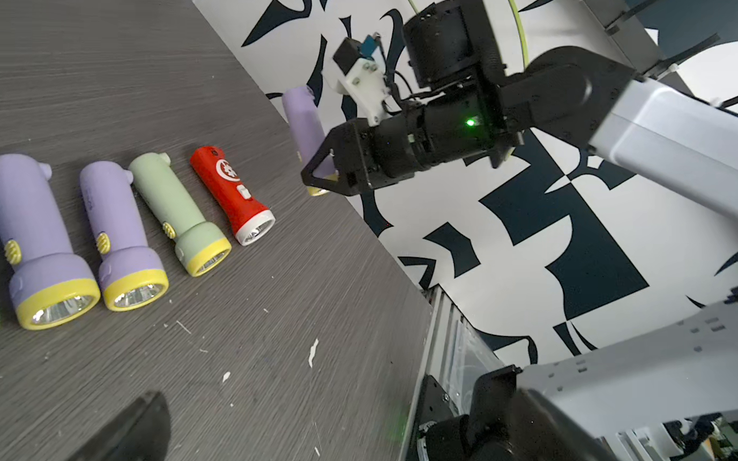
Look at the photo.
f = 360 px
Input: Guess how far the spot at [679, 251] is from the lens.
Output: ~60.2 centimetres
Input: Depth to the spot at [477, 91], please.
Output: ~28.6 centimetres
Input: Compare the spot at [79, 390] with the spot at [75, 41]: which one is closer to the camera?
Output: the spot at [79, 390]
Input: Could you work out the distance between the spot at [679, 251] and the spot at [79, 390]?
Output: ~76.7 centimetres
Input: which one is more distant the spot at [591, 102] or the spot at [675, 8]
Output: the spot at [675, 8]
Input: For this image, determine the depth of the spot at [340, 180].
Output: ~33.5 centimetres
